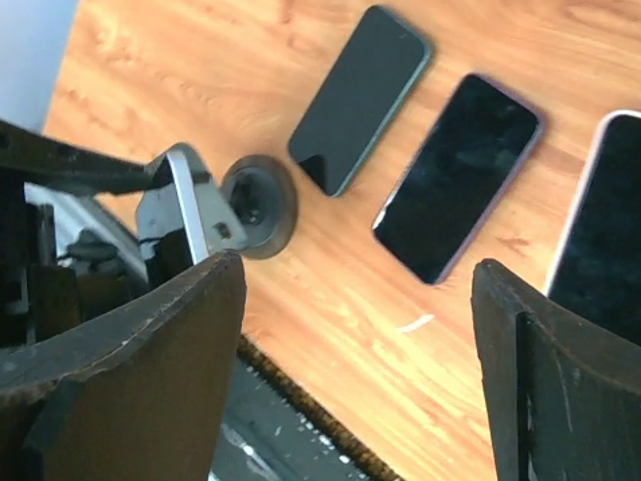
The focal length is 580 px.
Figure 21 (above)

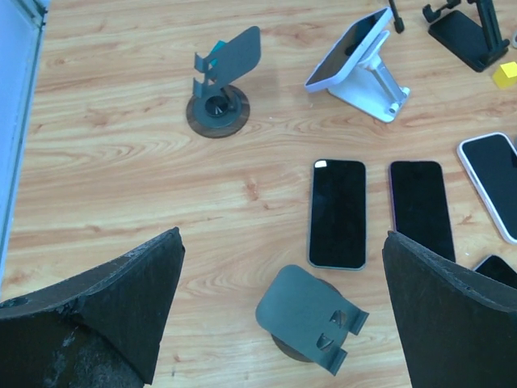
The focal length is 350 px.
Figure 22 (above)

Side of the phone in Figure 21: right.
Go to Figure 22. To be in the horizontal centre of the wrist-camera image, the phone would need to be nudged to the left.
